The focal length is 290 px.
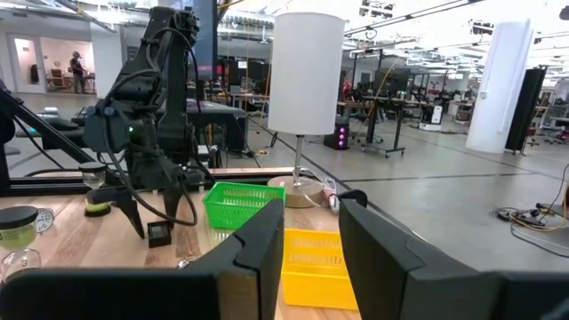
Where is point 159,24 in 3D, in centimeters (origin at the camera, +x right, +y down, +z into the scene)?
(-23.3, -25.6, 53.4)

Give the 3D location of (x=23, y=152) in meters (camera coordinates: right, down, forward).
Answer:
(-2.932, -0.109, 3.219)

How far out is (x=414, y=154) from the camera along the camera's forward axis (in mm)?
5110

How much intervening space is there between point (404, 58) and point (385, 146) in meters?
1.777

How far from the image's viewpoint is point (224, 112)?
4.277 feet

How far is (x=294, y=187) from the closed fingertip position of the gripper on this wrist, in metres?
0.589

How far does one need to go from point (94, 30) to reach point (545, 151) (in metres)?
8.660

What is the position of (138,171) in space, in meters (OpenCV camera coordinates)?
(-0.235, 0.014, 0.461)

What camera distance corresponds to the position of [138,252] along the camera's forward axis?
45.9 centimetres

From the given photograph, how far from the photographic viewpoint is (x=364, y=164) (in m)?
4.369

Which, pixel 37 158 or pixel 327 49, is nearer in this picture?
pixel 327 49

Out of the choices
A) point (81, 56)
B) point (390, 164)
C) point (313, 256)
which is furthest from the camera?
point (81, 56)

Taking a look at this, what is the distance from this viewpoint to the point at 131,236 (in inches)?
19.57

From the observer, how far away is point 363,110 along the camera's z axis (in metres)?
5.773

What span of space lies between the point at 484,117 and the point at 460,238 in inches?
144.16

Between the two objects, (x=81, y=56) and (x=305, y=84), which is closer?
(x=305, y=84)

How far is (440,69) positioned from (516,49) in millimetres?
1224

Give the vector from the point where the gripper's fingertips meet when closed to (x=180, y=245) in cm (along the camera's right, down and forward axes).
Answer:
(-18.7, 12.2, 37.6)

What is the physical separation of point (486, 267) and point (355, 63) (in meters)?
4.199

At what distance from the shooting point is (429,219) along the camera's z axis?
8.917 feet

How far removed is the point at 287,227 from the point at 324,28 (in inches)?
15.82

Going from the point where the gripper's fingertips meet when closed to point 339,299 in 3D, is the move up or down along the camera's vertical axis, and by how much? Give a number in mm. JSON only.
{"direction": "down", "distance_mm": 154}

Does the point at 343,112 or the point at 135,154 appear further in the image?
the point at 343,112

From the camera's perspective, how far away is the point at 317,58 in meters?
0.585

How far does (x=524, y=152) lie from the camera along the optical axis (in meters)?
5.643

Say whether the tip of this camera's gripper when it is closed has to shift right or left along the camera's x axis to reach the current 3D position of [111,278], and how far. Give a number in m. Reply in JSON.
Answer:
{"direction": "left", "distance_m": 0.032}

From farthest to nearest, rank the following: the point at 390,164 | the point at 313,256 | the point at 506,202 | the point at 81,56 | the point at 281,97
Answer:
1. the point at 81,56
2. the point at 390,164
3. the point at 506,202
4. the point at 281,97
5. the point at 313,256
